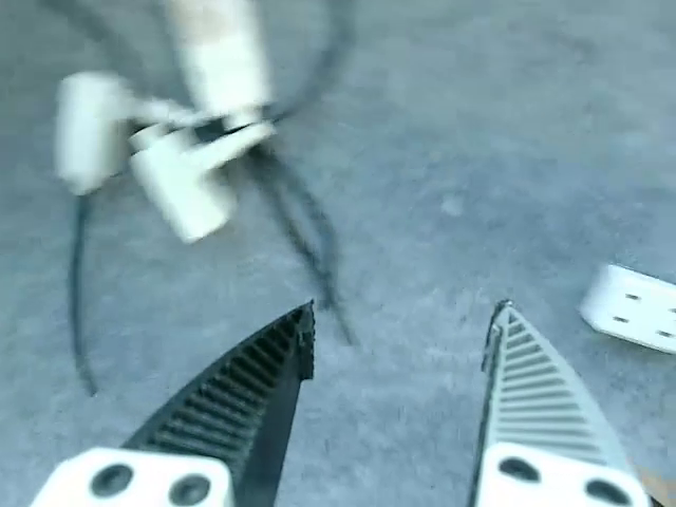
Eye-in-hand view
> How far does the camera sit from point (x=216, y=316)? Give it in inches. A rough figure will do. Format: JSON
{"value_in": 11}
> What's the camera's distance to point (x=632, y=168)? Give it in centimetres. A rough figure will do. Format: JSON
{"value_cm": 23}
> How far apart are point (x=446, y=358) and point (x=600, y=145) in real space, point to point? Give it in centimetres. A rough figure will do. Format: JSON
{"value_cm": 13}
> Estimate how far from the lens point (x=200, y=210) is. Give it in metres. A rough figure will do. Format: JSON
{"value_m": 0.23}
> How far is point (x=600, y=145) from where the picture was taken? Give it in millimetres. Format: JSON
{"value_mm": 226}
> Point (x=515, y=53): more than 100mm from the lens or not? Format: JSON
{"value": true}
